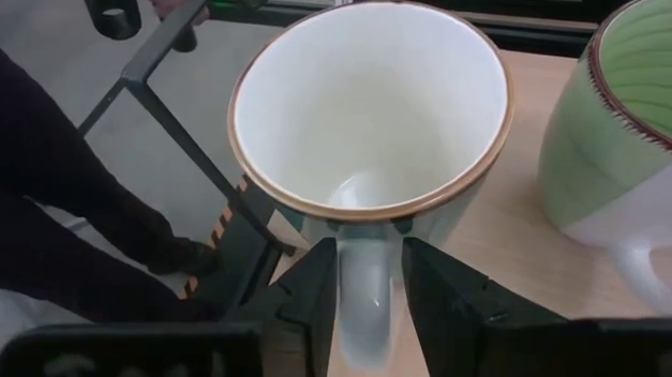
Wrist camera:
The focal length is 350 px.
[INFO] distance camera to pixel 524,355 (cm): 4.7
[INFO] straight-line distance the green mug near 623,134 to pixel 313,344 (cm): 12.3
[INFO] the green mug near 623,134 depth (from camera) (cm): 11.6
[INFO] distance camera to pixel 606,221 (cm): 15.1
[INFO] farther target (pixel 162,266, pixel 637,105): pixel 162,266
